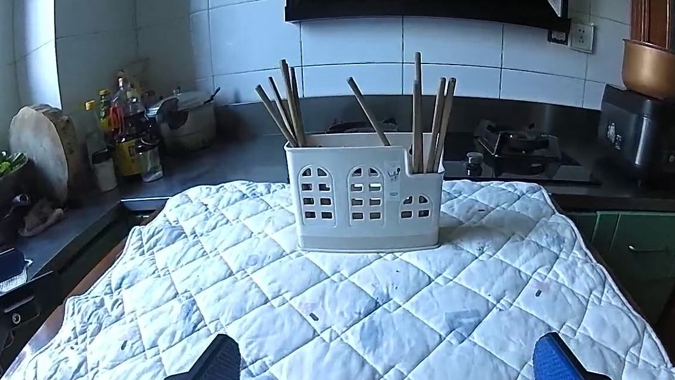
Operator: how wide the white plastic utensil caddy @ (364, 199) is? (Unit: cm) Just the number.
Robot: 18.7
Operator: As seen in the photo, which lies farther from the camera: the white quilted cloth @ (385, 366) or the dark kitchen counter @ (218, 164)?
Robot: dark kitchen counter
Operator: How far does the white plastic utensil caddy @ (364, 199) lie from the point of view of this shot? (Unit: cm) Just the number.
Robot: 44.7
